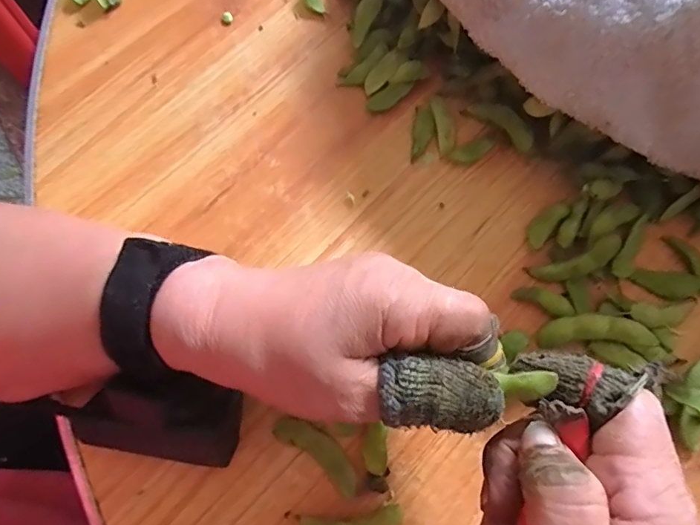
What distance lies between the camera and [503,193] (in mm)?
276

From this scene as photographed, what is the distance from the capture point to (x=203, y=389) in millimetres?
208

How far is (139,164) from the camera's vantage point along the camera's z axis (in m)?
0.28

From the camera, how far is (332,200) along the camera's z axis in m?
0.28

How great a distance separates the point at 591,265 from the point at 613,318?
0.097 ft

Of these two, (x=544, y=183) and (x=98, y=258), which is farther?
(x=544, y=183)

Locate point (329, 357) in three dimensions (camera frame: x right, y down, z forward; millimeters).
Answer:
(-7, 35, 172)

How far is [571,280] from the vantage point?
0.26m

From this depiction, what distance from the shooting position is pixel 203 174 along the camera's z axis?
28.0 centimetres

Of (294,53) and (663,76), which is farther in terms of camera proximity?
(294,53)

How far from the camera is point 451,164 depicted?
279 millimetres

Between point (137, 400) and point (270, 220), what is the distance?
0.12 m

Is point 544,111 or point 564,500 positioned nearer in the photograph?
point 564,500

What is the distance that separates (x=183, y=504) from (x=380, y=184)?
19.9 cm

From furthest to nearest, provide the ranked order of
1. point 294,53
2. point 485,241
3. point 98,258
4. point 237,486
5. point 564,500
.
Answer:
point 294,53 > point 485,241 > point 237,486 > point 98,258 > point 564,500

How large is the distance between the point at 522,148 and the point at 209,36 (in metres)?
0.22

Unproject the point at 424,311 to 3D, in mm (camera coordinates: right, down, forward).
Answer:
(28, 18, 175)

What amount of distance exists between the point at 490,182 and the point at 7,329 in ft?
0.83

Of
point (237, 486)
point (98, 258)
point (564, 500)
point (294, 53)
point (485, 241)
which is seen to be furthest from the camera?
point (294, 53)

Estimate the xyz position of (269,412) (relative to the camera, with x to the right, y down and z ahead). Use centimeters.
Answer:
(-4.1, 7.8, 24.4)

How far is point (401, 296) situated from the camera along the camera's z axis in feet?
0.58

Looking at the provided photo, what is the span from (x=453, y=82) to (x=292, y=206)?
0.13 m

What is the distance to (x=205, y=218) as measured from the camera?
0.893ft
